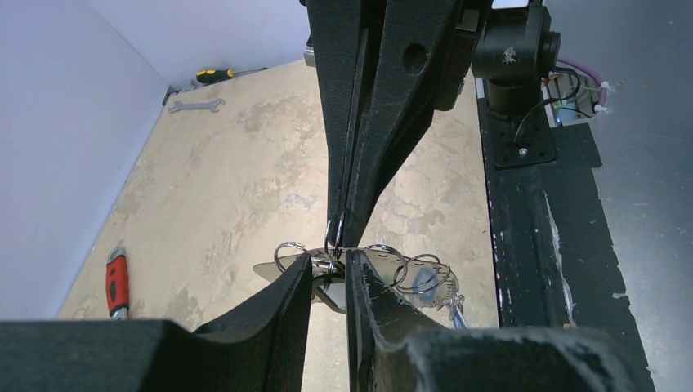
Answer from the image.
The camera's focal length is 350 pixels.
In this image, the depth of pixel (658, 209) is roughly 34.7 centimetres.
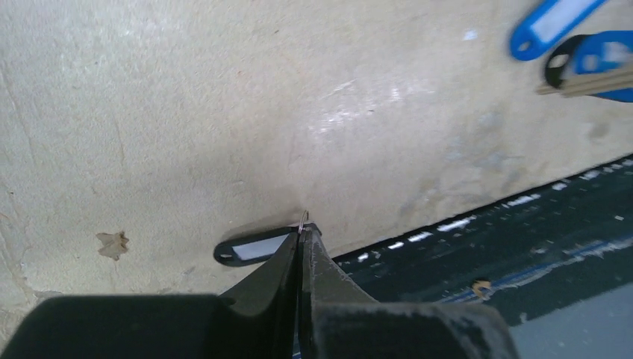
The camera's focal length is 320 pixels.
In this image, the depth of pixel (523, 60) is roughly 15.3 centimetres.
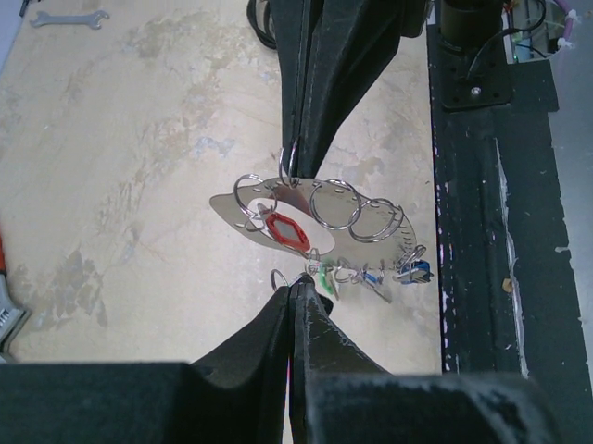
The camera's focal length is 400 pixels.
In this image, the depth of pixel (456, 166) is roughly 40.0 centimetres.
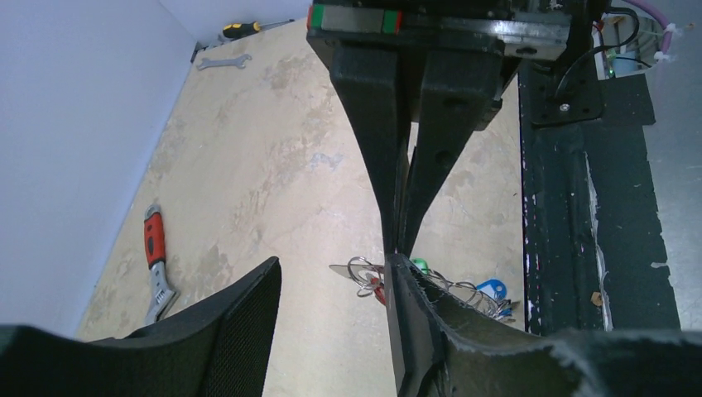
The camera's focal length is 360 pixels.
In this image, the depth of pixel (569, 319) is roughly 31.8 centimetres.
